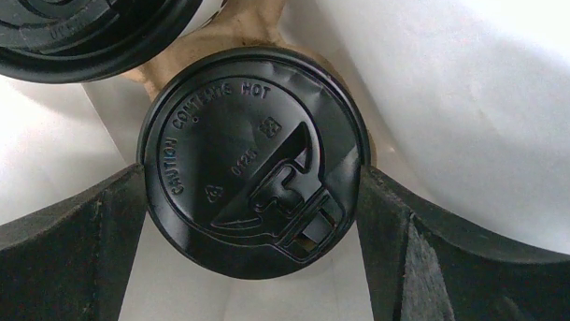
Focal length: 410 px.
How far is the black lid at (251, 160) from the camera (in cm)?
15.0
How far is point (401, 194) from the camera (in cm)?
11.0
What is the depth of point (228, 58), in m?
0.132
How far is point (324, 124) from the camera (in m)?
0.135
